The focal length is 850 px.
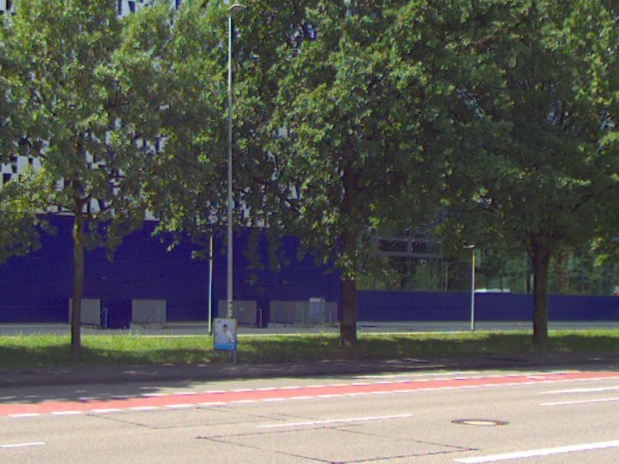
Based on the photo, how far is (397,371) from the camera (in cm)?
2184

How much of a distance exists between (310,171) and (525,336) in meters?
12.5

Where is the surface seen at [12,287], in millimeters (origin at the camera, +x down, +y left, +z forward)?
(2301, 12935, 35774)

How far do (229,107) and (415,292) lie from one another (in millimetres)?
26995

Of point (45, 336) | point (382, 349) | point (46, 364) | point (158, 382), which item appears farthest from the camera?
point (382, 349)

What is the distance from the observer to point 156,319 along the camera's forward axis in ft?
122

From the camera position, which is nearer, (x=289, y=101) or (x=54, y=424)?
(x=54, y=424)

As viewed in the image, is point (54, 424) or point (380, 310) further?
point (380, 310)

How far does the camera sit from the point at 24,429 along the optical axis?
396 inches

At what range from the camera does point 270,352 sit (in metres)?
26.5

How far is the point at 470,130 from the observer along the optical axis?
26.7 metres

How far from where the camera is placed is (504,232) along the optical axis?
3394 centimetres

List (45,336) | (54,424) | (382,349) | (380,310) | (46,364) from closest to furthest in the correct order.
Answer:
(54,424) < (46,364) < (45,336) < (382,349) < (380,310)

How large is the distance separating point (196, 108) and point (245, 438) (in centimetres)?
1447

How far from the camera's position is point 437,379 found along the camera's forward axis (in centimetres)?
1937

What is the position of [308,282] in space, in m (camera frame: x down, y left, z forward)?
(2.62, 0.16, 46.45)

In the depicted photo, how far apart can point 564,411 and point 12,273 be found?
92.3 feet

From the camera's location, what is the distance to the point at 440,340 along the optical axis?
3446 centimetres

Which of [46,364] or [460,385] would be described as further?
[46,364]

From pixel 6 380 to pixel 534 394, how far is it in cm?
1072

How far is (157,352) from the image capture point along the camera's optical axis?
24265 mm

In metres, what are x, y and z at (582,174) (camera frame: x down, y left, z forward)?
(-1.85, -9.20, 31.53)

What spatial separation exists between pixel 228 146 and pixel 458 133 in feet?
21.9
